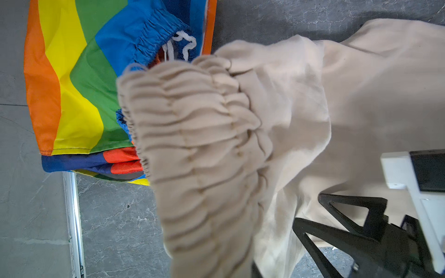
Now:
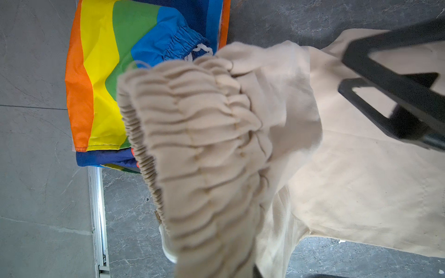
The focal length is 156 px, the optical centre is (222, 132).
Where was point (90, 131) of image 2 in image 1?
[56, 132]
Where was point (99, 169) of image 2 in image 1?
[73, 173]
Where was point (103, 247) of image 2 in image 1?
[80, 258]
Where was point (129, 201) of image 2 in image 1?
[108, 208]
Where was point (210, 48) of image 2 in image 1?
[193, 38]
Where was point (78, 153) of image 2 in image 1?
[43, 157]
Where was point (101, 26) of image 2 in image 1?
[62, 8]
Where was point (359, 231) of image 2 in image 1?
hidden
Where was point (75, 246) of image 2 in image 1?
[48, 258]
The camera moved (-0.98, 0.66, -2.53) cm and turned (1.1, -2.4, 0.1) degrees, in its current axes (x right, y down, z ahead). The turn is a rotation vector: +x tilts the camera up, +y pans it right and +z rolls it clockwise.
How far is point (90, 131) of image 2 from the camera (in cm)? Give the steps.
Same point in image 1: (56, 132)
Lens distortion: small
Corrected for the turn = (56, 132) rotated by (-1.1, 2.4, -0.1) degrees = (69, 135)
Parallax in x = 69 − 90 = -21 px
Pixels from centre = 69 − 222 = -153 px
Depth = (focal length × move right − pixels from centre × move ahead) ÷ parallax = (156 × (-0.98) − (-153) × (-2.53)) ÷ (-21) = (-152.88 − 387.09) ÷ (-21) = -539.97 ÷ (-21) = 25.7 cm
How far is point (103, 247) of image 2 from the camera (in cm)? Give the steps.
Same point in image 1: (80, 258)
Lens distortion: small, but non-square pixels can throw off triangulation
Depth by eye ≈ 37.3 cm
